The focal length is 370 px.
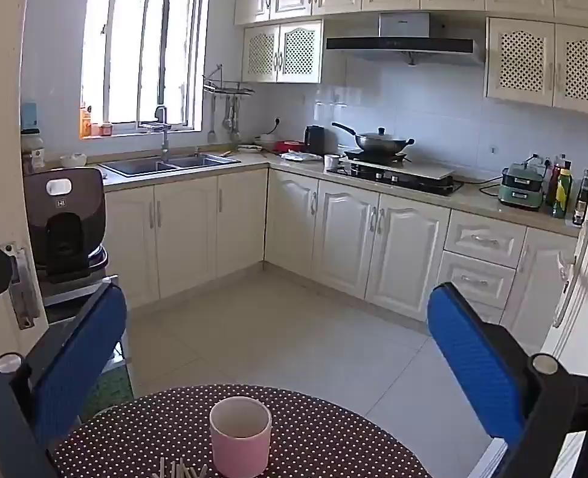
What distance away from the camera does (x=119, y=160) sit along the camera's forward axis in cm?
208.4

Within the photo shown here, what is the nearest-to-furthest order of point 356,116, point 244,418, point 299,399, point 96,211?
point 244,418 < point 299,399 < point 96,211 < point 356,116

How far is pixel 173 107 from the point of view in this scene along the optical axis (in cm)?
242.8

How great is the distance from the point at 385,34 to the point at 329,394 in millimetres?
1889

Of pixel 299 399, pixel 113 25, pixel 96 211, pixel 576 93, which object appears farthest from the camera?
pixel 113 25

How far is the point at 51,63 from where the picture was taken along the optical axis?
154.9 centimetres

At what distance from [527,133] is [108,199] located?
227.4 cm

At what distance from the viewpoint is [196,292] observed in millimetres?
2204

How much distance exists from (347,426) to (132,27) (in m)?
2.46

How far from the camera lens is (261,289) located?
2.37m

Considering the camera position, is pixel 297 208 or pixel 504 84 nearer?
pixel 504 84

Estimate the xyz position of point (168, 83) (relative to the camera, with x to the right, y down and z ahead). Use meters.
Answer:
(-0.877, -1.067, 2.338)

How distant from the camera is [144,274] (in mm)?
1867

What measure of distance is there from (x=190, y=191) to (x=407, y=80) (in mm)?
1525

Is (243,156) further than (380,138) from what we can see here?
Yes

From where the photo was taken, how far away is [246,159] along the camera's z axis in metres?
2.42

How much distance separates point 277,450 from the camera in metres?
0.51

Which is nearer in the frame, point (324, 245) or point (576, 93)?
point (576, 93)

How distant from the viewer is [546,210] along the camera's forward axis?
1581 mm

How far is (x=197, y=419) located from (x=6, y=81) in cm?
57.8

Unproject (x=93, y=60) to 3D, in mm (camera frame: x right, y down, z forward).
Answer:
(-1232, -1058, 1851)

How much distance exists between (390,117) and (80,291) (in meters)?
2.11

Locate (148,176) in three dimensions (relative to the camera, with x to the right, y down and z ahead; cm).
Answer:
(-72.5, -29.6, 174.1)
